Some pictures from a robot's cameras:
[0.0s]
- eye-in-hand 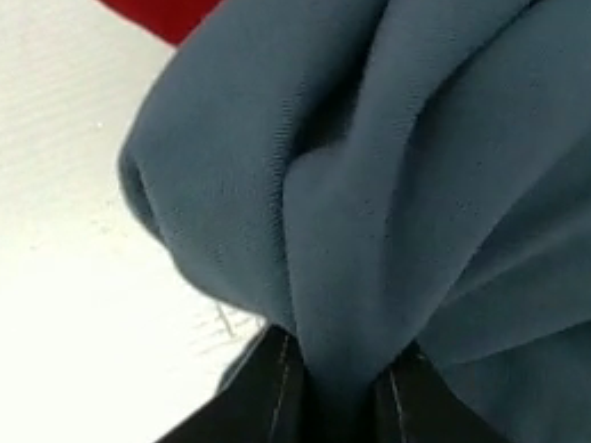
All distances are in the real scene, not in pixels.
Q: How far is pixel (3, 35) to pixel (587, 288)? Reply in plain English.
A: Measured point to point, pixel (3, 35) and pixel (587, 288) are 21.2 centimeters apart.
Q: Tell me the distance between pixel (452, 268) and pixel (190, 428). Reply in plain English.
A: The direct distance between pixel (452, 268) and pixel (190, 428) works out to 5.5 centimeters.
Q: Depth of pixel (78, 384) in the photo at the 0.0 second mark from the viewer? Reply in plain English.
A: The camera is separated from pixel (78, 384) in the photo at the 0.0 second mark by 29.4 centimeters.
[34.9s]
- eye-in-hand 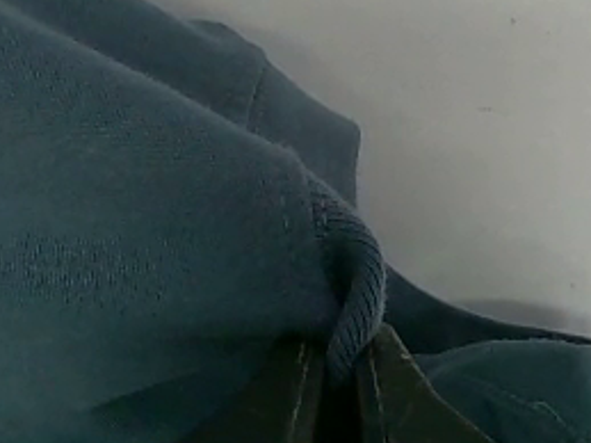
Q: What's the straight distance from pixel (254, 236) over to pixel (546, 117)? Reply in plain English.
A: The segment joining pixel (254, 236) and pixel (546, 117) has a length of 12.1 centimeters.
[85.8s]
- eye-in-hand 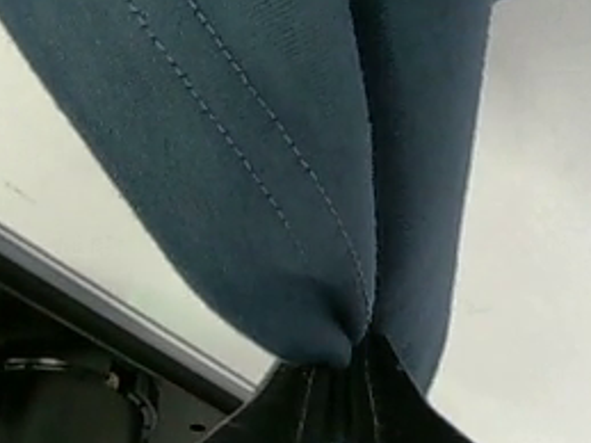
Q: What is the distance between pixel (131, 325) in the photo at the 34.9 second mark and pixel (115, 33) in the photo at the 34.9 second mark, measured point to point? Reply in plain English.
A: Pixel (115, 33) in the photo at the 34.9 second mark lies at a distance from pixel (131, 325) in the photo at the 34.9 second mark of about 7.4 centimeters.
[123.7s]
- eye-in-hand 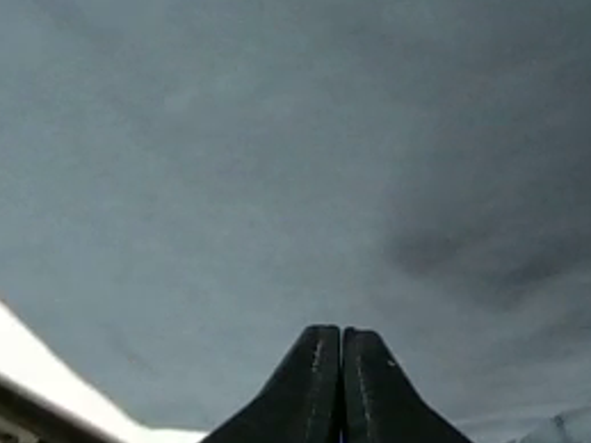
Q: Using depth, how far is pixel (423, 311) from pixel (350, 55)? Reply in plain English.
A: The Euclidean distance from pixel (423, 311) to pixel (350, 55) measures 6.1 centimeters.
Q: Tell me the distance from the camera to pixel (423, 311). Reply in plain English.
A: The z-distance from the camera to pixel (423, 311) is 17.3 centimeters.
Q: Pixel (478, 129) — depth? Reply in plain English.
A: Relative to the camera, pixel (478, 129) sits at a depth of 13.4 centimeters.
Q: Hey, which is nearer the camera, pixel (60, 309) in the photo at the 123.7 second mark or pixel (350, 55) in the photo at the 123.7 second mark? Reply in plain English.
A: Weighing pixel (60, 309) in the photo at the 123.7 second mark against pixel (350, 55) in the photo at the 123.7 second mark for camera distance, the nearer is pixel (350, 55) in the photo at the 123.7 second mark.
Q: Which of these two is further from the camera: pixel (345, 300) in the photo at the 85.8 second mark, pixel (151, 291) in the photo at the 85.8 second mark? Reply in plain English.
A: Of pixel (345, 300) in the photo at the 85.8 second mark and pixel (151, 291) in the photo at the 85.8 second mark, the one farther from the camera is pixel (151, 291) in the photo at the 85.8 second mark.
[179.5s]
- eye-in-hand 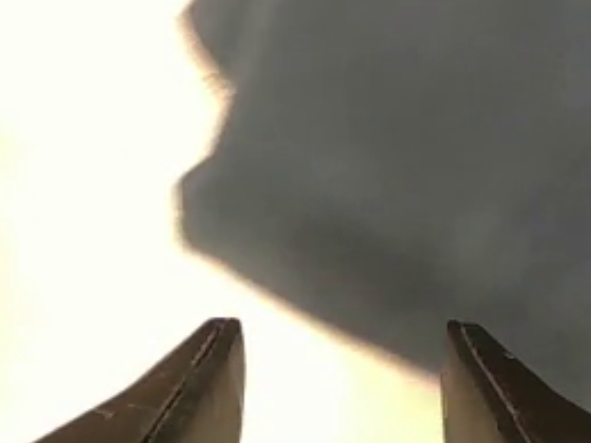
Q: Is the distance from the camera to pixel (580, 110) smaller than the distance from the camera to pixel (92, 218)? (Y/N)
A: Y.
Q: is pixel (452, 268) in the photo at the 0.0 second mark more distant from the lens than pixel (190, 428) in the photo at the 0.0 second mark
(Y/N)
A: Y.
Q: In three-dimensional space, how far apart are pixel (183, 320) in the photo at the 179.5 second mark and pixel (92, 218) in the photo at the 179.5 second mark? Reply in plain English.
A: Going straight from pixel (183, 320) in the photo at the 179.5 second mark to pixel (92, 218) in the photo at the 179.5 second mark covers 3.1 centimeters.
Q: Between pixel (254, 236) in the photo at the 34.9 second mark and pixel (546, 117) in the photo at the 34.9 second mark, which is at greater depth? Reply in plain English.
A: Checking pixel (254, 236) in the photo at the 34.9 second mark against pixel (546, 117) in the photo at the 34.9 second mark, the farther from the camera turns out to be pixel (546, 117) in the photo at the 34.9 second mark.
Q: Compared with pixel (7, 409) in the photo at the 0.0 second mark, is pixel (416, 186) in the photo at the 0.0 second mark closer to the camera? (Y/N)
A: Y.
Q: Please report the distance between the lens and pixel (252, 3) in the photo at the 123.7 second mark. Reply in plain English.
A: The range from the camera to pixel (252, 3) in the photo at the 123.7 second mark is 13.0 centimeters.
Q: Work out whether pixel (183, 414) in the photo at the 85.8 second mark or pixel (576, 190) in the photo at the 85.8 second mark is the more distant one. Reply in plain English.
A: Looking at pixel (183, 414) in the photo at the 85.8 second mark and pixel (576, 190) in the photo at the 85.8 second mark, the one further back is pixel (183, 414) in the photo at the 85.8 second mark.
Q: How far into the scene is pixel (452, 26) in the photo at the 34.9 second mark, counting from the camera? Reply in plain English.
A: Pixel (452, 26) in the photo at the 34.9 second mark lies at roughly 22.8 centimeters from the camera.
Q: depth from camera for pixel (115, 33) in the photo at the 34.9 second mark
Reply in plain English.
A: The depth of pixel (115, 33) in the photo at the 34.9 second mark is 20.2 centimeters.
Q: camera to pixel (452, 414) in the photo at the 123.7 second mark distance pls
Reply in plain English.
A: The estimated depth of pixel (452, 414) in the photo at the 123.7 second mark from the camera is 19.4 centimeters.
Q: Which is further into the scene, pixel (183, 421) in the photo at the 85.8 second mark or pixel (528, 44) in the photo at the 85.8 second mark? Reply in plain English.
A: Measured from the camera, the farther of pixel (183, 421) in the photo at the 85.8 second mark and pixel (528, 44) in the photo at the 85.8 second mark is pixel (183, 421) in the photo at the 85.8 second mark.
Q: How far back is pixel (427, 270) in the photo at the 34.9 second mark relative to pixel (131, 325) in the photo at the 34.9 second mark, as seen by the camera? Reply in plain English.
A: The extra depth of pixel (427, 270) in the photo at the 34.9 second mark over pixel (131, 325) in the photo at the 34.9 second mark is 8.2 centimeters.
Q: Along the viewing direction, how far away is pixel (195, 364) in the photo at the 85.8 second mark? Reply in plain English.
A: Pixel (195, 364) in the photo at the 85.8 second mark sits 31.6 centimeters from the camera.
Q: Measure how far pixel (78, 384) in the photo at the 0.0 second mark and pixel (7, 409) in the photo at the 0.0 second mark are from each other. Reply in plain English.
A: Measured in 3D, the distance from pixel (78, 384) in the photo at the 0.0 second mark to pixel (7, 409) in the photo at the 0.0 second mark is 2.4 centimeters.
